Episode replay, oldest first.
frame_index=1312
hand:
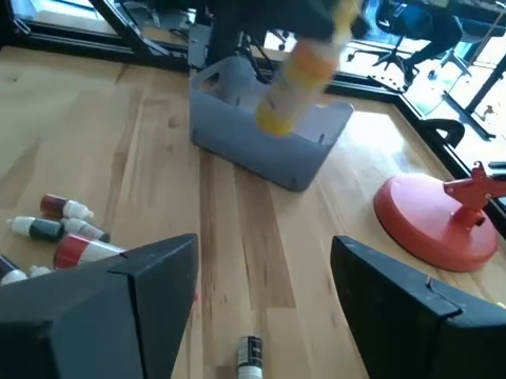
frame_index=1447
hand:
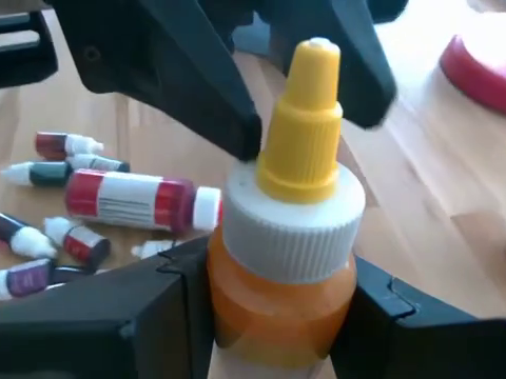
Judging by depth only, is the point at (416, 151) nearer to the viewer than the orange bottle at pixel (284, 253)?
no
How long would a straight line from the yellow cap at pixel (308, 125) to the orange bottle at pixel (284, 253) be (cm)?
approximately 2.3 cm
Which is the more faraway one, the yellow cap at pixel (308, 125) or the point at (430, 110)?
the point at (430, 110)
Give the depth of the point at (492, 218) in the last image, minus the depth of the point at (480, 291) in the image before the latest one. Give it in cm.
-14.0 cm
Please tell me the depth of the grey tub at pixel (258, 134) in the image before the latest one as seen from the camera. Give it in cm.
approximately 40.1 cm
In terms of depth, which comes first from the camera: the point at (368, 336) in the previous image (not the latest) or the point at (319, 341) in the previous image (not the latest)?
the point at (368, 336) in the previous image (not the latest)
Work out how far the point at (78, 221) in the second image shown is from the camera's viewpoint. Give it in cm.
approximately 22.8 cm
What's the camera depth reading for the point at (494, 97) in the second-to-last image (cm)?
approximately 331.5 cm
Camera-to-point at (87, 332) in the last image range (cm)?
approximately 3.4 cm
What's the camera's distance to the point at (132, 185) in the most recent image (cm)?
approximately 20.9 cm
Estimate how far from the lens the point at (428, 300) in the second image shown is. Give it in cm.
approximately 6.6 cm
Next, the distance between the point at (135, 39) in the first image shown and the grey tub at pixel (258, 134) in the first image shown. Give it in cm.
approximately 32.1 cm
